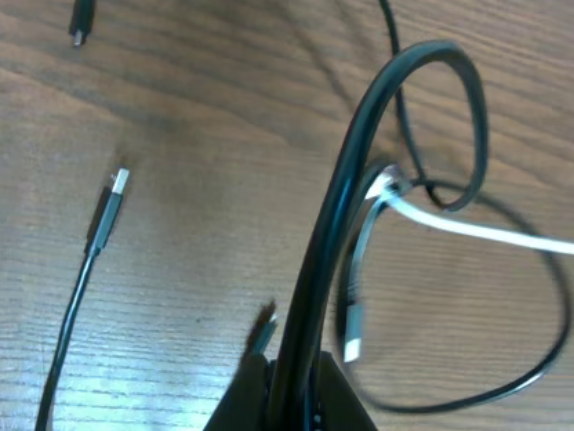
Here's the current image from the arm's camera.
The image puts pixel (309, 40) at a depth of 0.26 metres.
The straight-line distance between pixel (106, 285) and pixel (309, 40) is 0.17 metres.
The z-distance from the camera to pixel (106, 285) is 0.23 metres.
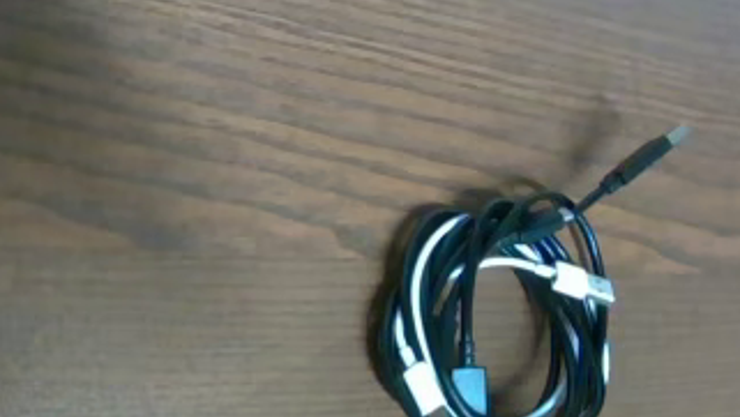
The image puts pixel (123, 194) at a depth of 0.25 metres.
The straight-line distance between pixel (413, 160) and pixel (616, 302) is 0.12 metres.
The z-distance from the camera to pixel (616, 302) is 0.36 metres.
